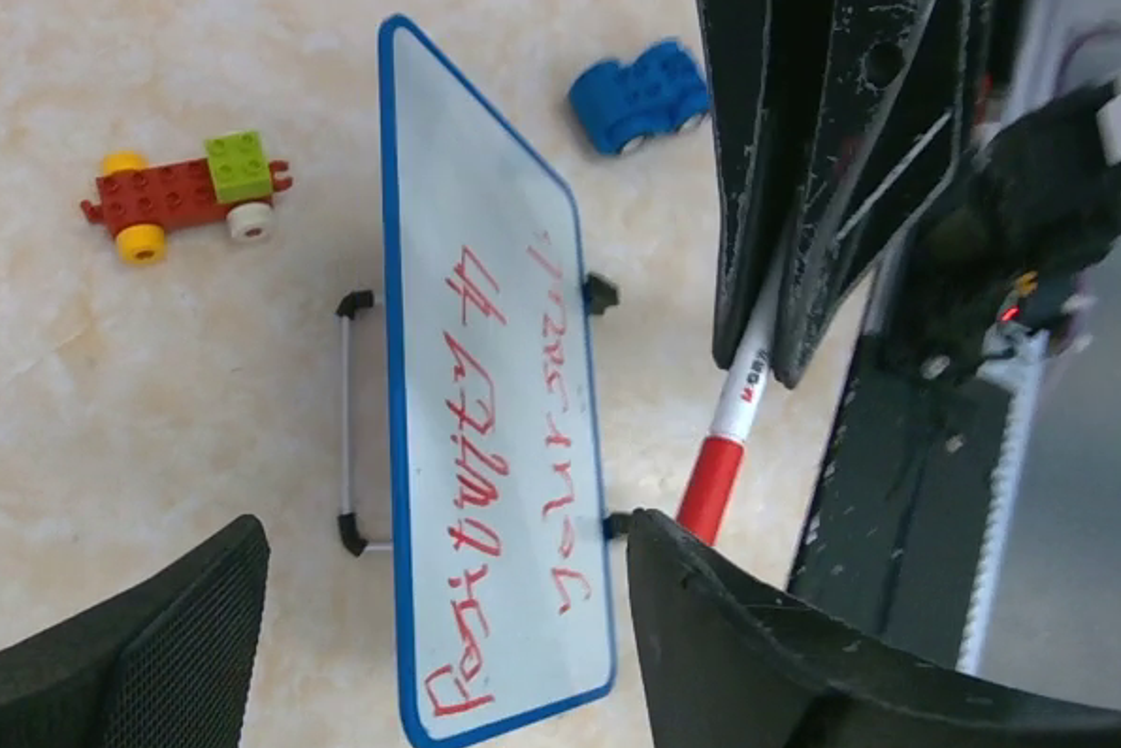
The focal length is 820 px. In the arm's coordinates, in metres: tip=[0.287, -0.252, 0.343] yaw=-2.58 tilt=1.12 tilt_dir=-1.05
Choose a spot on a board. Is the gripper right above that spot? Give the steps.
Board: pixel (498, 547)
Spot straight below the gripper: (406, 582)
Offset right in the image ~ 0.043 m
Offset up in the image ~ 0.019 m
Image right, in the arm's axes = (cos(yaw), sin(yaw)) = (cos(-2.58), sin(-2.58)) = (-0.846, -0.533)
Image up, in the arm's axes = (-sin(yaw), cos(yaw)) = (0.533, -0.846)
Move = offset right * image right + offset up * image up = 0.043 * (-0.846, -0.533) + 0.019 * (0.533, -0.846) = (-0.026, -0.039) m
Goal = tip + move = (0.287, -0.252) + (-0.026, -0.039) = (0.261, -0.291) m
Length of the move = sqrt((-0.026)**2 + (-0.039)**2) = 0.047 m
Lined up (within 0.02 m)? 0.047 >= 0.02, so no
